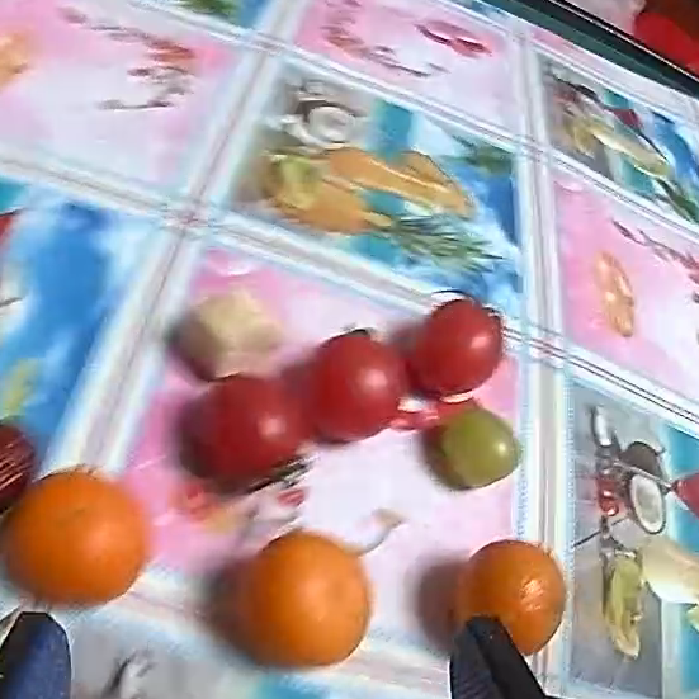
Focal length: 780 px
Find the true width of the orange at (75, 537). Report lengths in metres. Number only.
0.035

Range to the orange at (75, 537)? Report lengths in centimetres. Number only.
17.7

